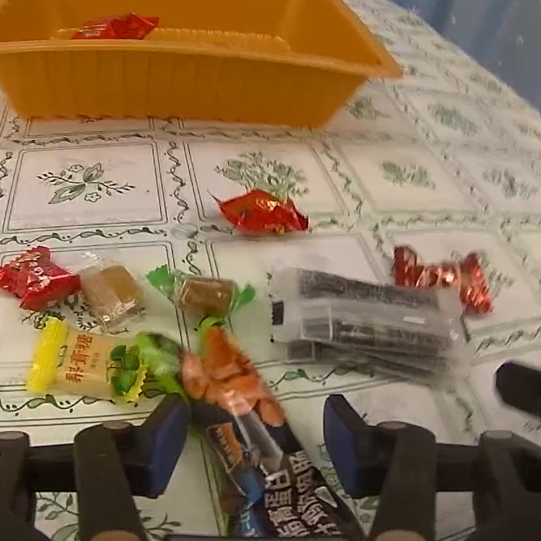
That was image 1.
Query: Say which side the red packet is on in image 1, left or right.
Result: left
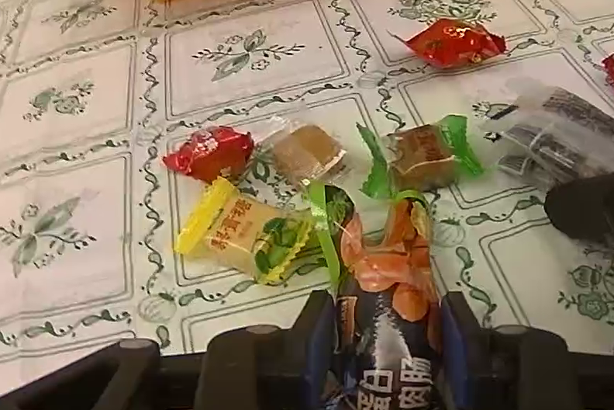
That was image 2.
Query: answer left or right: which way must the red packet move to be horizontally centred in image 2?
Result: left
